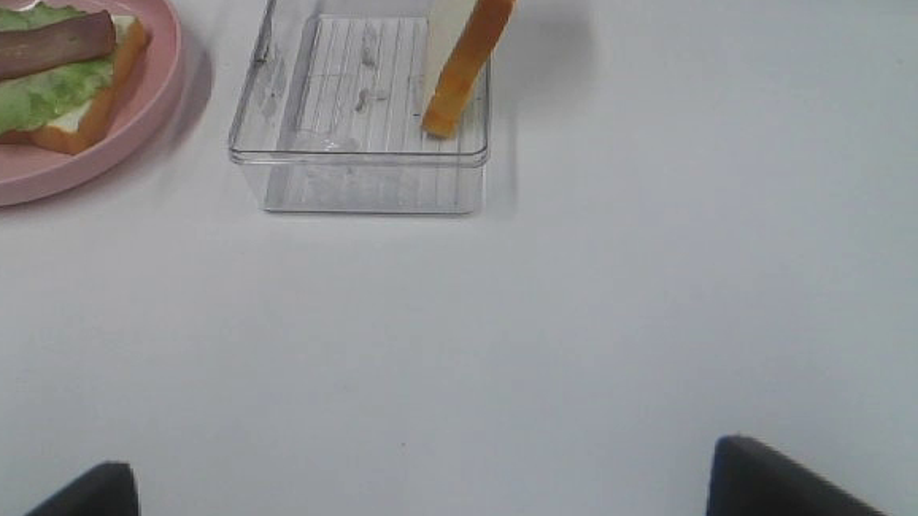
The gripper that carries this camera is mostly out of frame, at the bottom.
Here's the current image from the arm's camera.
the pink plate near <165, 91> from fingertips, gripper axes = left 13.1 cm, up 2.1 cm and forward 36.7 cm
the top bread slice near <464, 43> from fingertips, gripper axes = right 3.4 cm, up 5.0 cm and forward 32.0 cm
